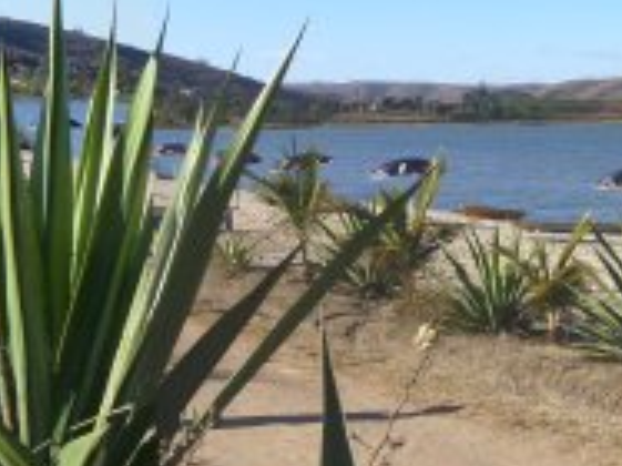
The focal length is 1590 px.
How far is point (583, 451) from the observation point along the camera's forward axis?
7.68m

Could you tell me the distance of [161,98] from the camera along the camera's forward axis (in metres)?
3.96

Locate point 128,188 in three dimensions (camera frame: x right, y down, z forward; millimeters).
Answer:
(-381, -92, 3254)

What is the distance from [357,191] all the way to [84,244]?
127 feet

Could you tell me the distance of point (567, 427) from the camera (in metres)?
8.16

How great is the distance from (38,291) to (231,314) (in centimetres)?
40

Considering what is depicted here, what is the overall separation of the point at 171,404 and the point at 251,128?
62 cm

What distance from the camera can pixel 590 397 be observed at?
898 centimetres

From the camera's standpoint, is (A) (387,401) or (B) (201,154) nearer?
(B) (201,154)

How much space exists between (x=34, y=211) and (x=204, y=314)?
7951mm

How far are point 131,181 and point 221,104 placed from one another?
0.93ft

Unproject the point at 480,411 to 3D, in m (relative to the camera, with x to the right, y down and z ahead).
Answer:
(0.83, 0.91, 8.51)

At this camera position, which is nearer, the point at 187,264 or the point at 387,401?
the point at 187,264

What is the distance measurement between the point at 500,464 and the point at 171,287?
4.50m

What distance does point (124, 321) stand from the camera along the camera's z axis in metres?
3.25

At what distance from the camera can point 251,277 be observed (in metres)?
12.6

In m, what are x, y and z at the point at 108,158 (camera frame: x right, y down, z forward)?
(-0.41, -0.15, 3.19)

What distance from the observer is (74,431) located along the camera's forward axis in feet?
9.99

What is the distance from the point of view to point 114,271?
313 centimetres

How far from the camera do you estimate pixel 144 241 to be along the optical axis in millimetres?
3243

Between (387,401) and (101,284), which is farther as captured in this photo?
(387,401)
